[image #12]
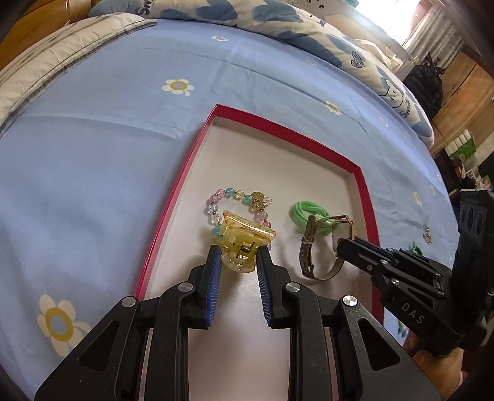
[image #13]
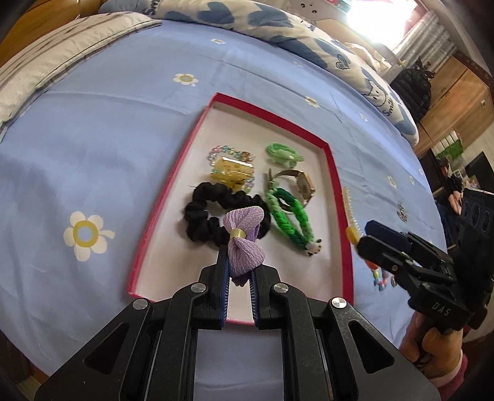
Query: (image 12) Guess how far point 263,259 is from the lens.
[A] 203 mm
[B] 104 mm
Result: B
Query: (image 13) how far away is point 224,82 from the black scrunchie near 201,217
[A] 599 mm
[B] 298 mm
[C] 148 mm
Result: B
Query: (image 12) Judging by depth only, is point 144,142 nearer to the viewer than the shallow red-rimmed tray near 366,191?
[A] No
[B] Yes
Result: B
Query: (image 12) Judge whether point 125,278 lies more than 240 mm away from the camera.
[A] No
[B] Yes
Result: A
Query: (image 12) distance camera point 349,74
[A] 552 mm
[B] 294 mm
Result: A
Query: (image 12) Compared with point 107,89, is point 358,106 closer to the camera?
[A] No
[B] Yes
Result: A
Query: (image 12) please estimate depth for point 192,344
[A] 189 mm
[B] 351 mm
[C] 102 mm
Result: C
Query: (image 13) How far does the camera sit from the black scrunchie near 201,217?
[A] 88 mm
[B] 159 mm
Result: B
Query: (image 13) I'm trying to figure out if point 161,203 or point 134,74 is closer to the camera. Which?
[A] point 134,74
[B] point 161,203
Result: B
